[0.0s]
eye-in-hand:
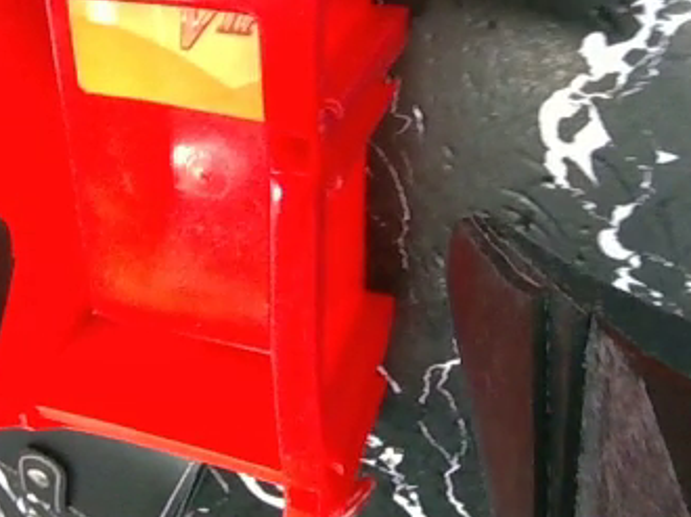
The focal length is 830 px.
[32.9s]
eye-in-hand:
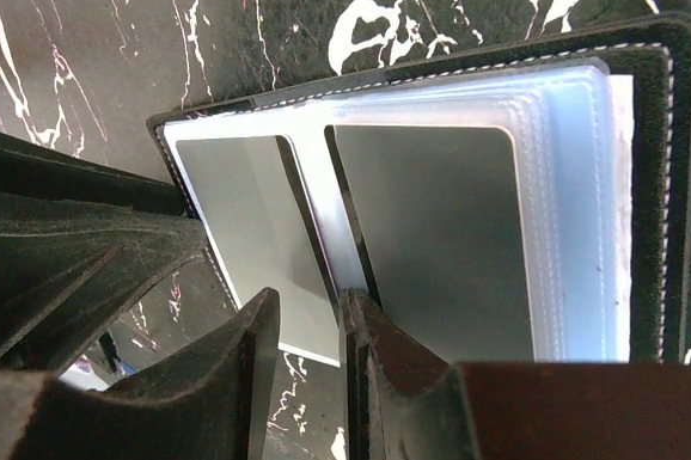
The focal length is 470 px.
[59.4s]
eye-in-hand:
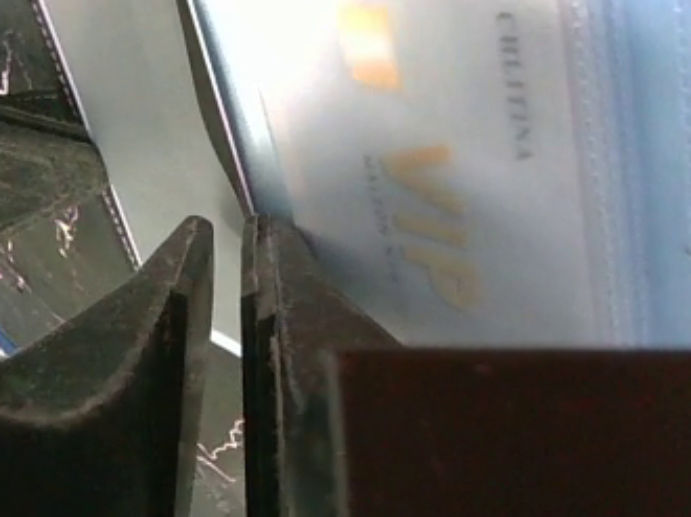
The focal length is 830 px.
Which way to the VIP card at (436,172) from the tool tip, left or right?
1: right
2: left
1
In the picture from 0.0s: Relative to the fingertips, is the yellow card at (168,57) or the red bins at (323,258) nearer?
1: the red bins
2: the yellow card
1
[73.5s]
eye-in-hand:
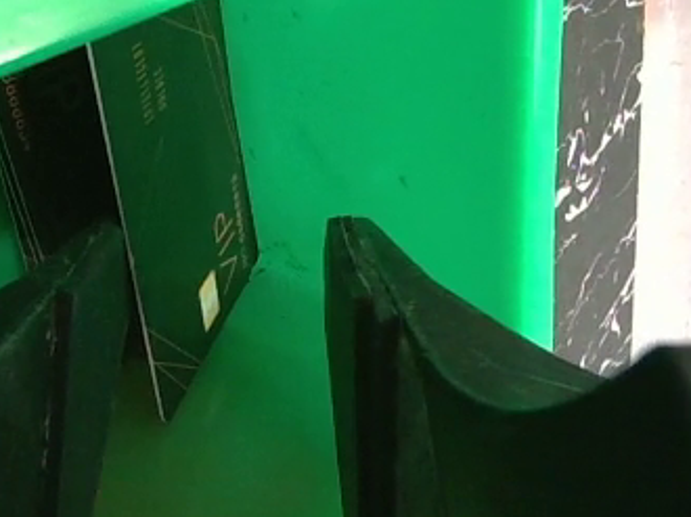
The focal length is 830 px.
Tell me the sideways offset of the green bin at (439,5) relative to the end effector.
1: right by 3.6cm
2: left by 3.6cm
1
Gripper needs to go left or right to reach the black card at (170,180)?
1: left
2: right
1
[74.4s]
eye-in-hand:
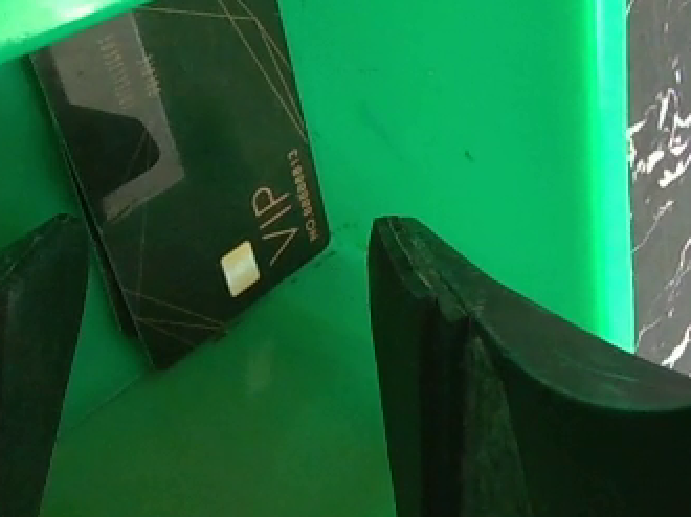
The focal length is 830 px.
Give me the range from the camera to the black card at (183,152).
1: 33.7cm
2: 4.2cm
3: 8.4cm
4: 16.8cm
4
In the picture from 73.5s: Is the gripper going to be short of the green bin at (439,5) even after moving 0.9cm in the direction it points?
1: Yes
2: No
1
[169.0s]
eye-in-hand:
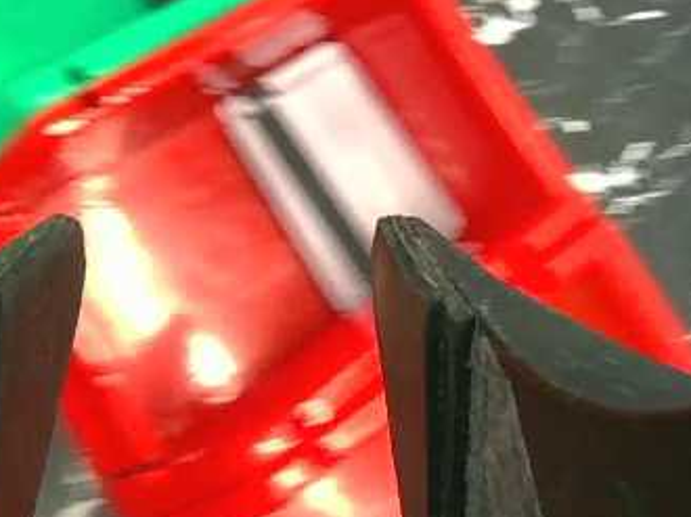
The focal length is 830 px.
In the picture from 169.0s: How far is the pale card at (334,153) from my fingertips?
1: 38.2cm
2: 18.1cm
2
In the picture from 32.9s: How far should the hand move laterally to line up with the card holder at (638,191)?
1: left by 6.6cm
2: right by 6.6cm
2
